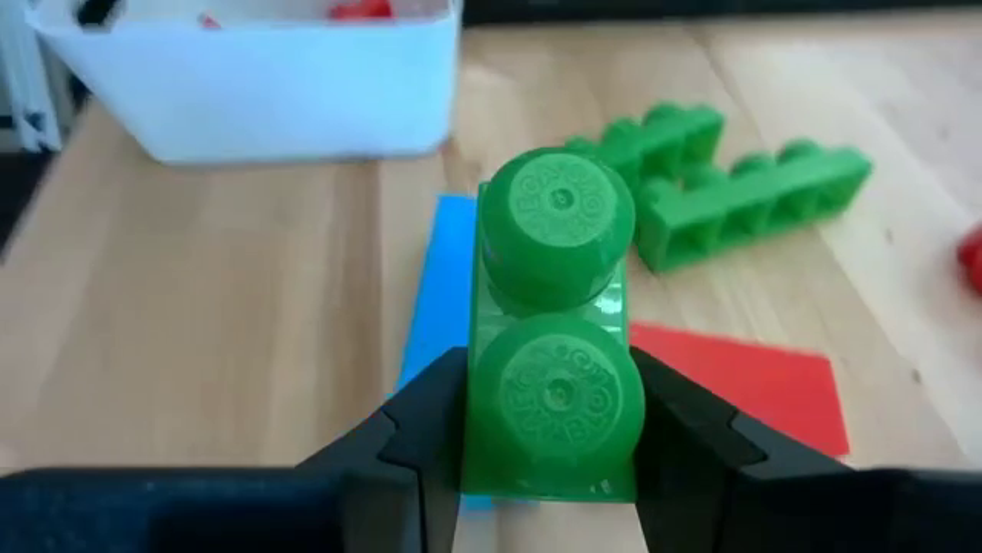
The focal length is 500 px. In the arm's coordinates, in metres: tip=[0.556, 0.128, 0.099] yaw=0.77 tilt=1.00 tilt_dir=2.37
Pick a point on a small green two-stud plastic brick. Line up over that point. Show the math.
Small green two-stud plastic brick: at (554, 369)
Going straight down, the gripper lands at: (541, 362)
Gap right in the picture ≈ 0.000 m
Gap up in the picture ≈ -0.017 m
Picture right, in the arm's axes = (cos(yaw), sin(yaw)) = (cos(0.77), sin(0.77)) = (0.718, 0.696)
Picture up, in the arm's axes = (-sin(yaw), cos(yaw)) = (-0.696, 0.718)
Move = gap right × picture right + gap up × picture up = 0.000 × (0.718, 0.696) + (-0.017) × (-0.696, 0.718) = (0.012, -0.012) m
New position = tip + move = (0.556, 0.128) + (0.012, -0.012) = (0.568, 0.116) m
Length of the move = √(0.012² + (-0.012)²) = 0.017 m
Lined up before moving (within 0.02 m)? 0.017 < 0.02, so yes
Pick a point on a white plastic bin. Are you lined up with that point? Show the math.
White plastic bin: at (246, 69)
Going straight down, the gripper lands at: (541, 362)
Gap right in the picture ≈ -0.128 m
Gap up in the picture ≈ 0.165 m
Picture right, in the arm's axes = (cos(yaw), sin(yaw)) = (cos(0.77), sin(0.77)) = (0.718, 0.696)
Picture up, in the arm's axes = (-sin(yaw), cos(yaw)) = (-0.696, 0.718)
Move = gap right × picture right + gap up × picture up = -0.128 × (0.718, 0.696) + 0.165 × (-0.696, 0.718) = (-0.207, 0.029) m
New position = tip + move = (0.556, 0.128) + (-0.207, 0.029) = (0.349, 0.157) m
Length of the move = √((-0.207)² + 0.029²) = 0.209 m
Lined up (within 0.02 m)? 0.209 ≥ 0.02, so no
